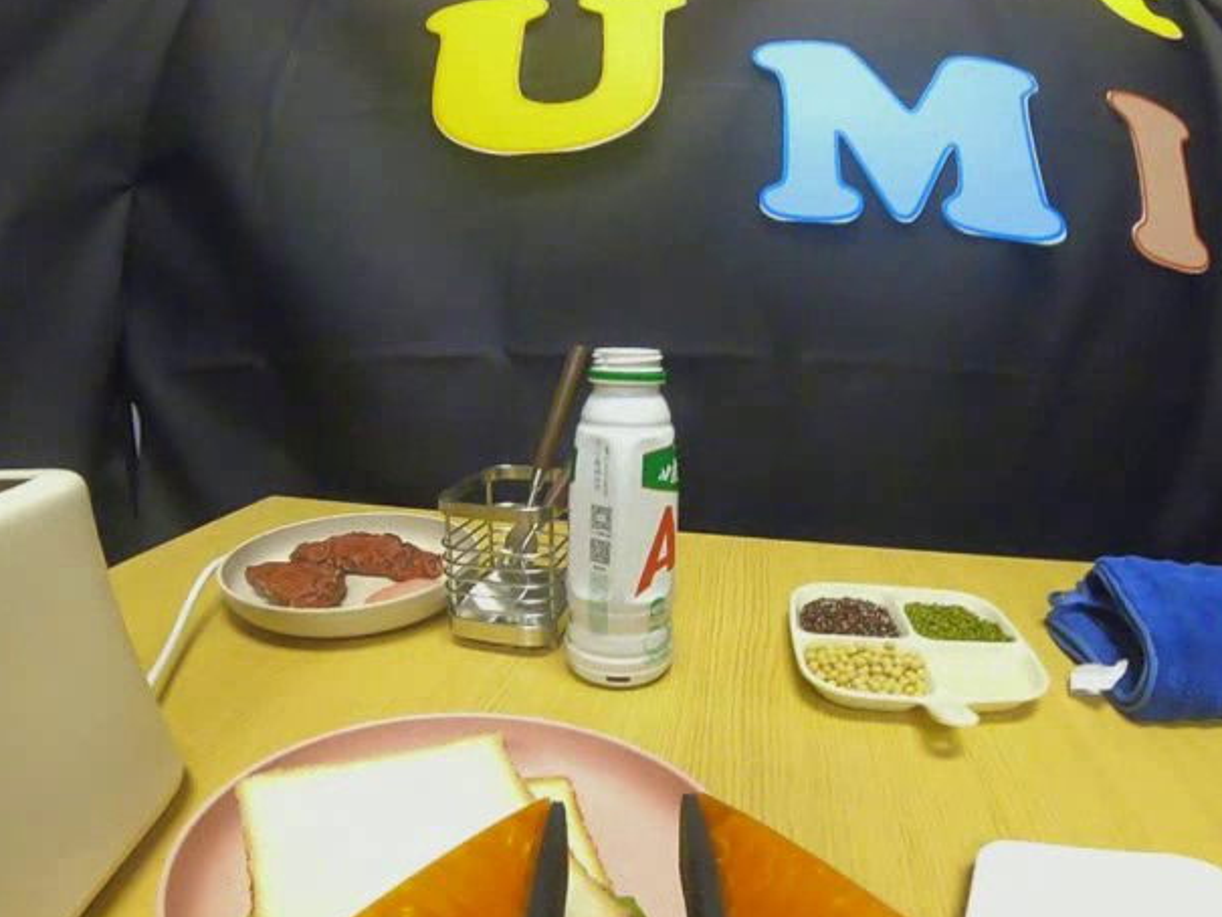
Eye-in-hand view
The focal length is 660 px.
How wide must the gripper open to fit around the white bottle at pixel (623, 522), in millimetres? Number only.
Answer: 57
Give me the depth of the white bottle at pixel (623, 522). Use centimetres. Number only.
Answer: 33.7
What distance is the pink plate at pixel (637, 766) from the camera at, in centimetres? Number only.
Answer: 26.6
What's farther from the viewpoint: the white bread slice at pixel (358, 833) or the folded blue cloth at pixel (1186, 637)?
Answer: folded blue cloth
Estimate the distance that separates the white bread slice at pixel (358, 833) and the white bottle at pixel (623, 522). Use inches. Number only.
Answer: 8.8
